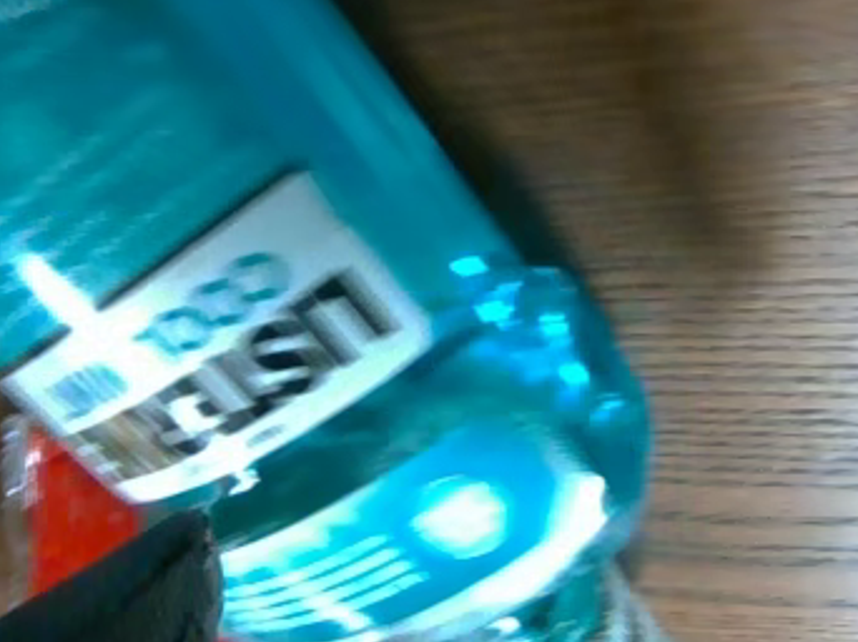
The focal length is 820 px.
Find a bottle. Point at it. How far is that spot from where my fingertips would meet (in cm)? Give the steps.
Where the fingertips would meet: at (540, 556), depth: about 9.5 cm
Bottle: at (79, 109), depth: about 8.6 cm
Ahead = object depth - fingertip depth = 8.6 - 9.5 = -0.9 cm
Right of the fingertips: about -4.9 cm
Down from the fingertips: about -5.1 cm
Straight-line distance = sqrt(ahead^2 + right^2 + down^2) = sqrt((-0.9)^2 + (-4.9)^2 + (-5.1)^2) = 7.1 cm
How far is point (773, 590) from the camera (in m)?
0.143
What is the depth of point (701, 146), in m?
0.108
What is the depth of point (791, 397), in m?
0.124
